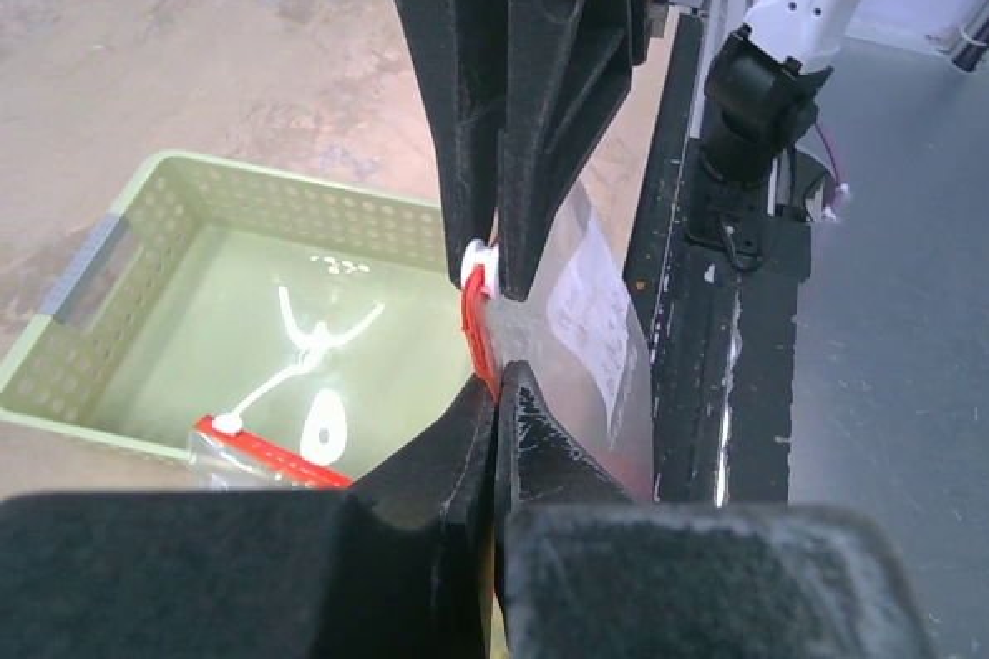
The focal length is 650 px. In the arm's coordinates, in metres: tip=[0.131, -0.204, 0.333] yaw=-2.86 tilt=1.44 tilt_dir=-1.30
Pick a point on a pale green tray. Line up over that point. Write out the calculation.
Pale green tray: at (160, 326)
Spot straight below the gripper: (488, 590)
Offset right in the image ≈ -0.253 m
Offset up in the image ≈ 0.174 m
Image right, in the arm's axes = (cos(yaw), sin(yaw)) = (cos(-2.86), sin(-2.86)) = (-0.961, -0.278)
Image up, in the arm's axes = (-sin(yaw), cos(yaw)) = (0.278, -0.961)
Move = offset right * image right + offset up * image up = -0.253 * (-0.961, -0.278) + 0.174 * (0.278, -0.961) = (0.292, -0.097) m
New position = tip + move = (0.131, -0.204) + (0.292, -0.097) = (0.423, -0.301) m
Length of the move = sqrt(0.292^2 + (-0.097)^2) = 0.308 m
Lined up before the move (within 0.02 m)? 0.308 >= 0.02, so no
